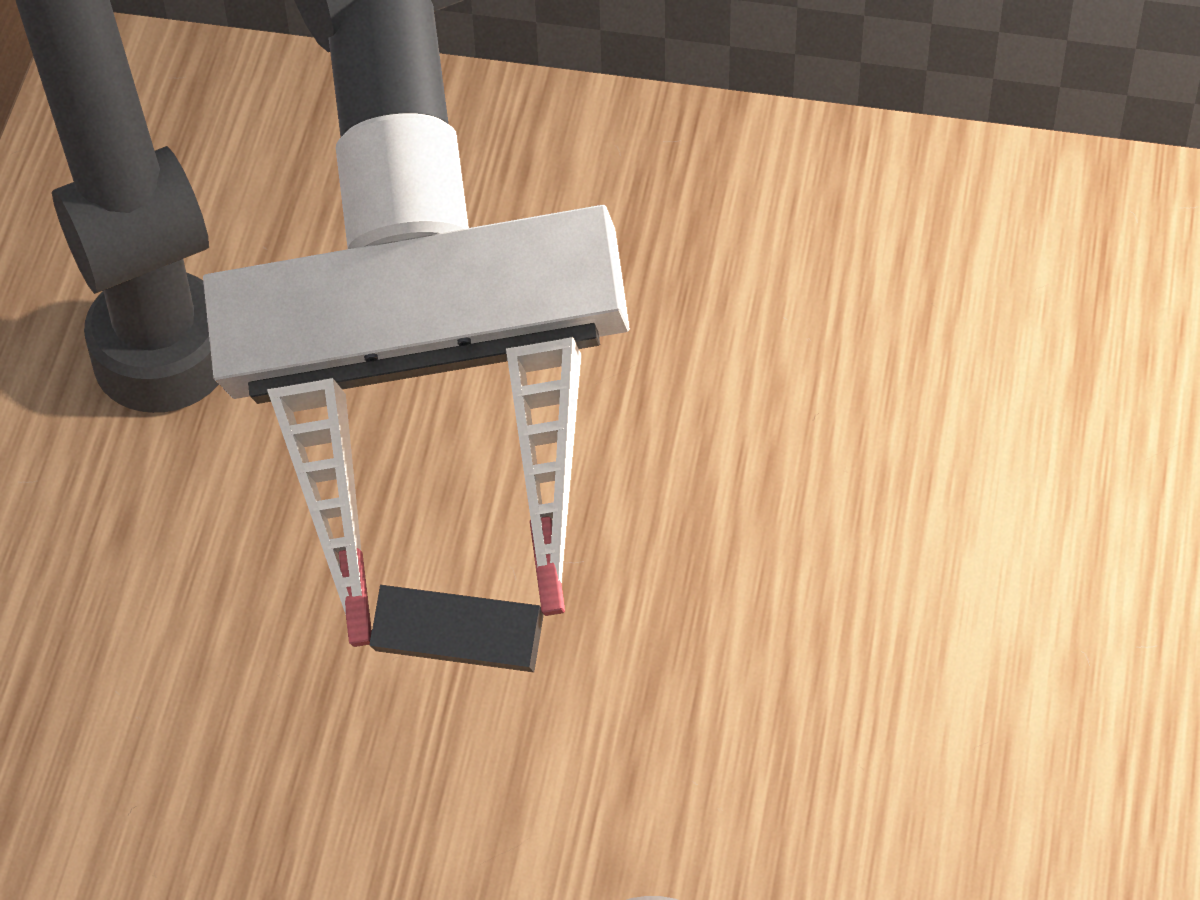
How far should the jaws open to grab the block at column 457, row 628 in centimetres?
2.3
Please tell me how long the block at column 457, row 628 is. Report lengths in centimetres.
5.9
